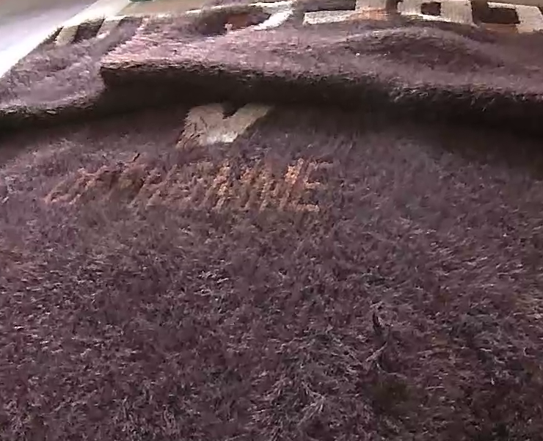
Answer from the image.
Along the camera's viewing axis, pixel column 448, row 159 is 22.8 cm out.
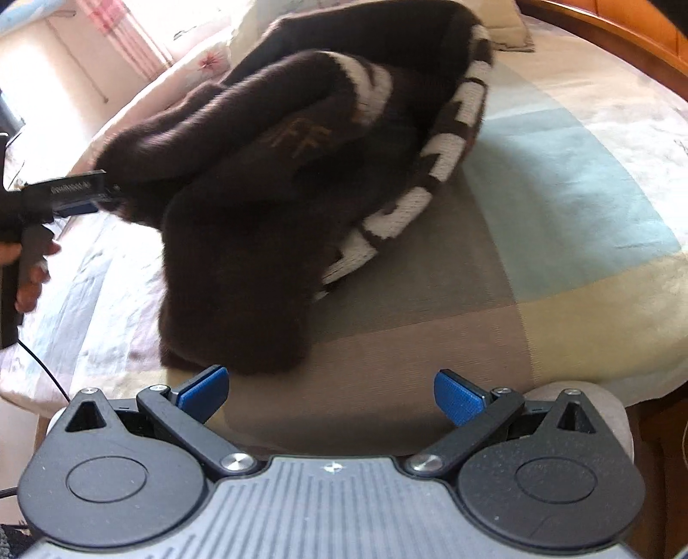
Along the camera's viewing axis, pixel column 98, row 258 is 52.5 cm out.
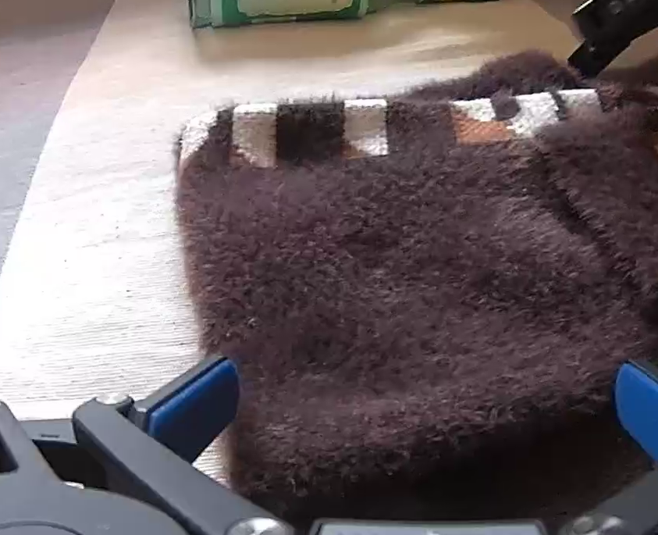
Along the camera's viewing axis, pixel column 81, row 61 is 36.0 cm out.
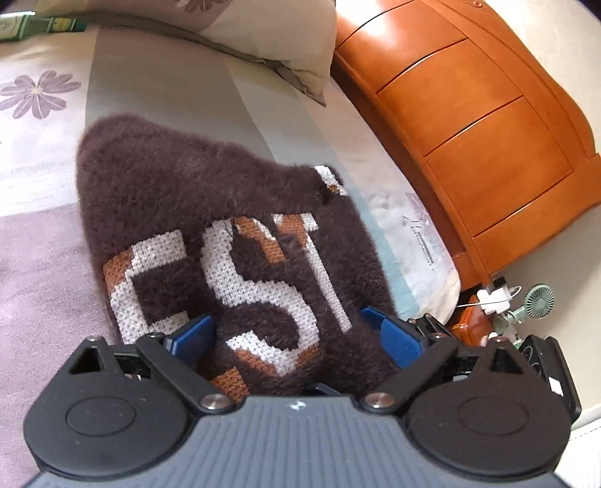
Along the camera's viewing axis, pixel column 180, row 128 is 27.6 cm out.
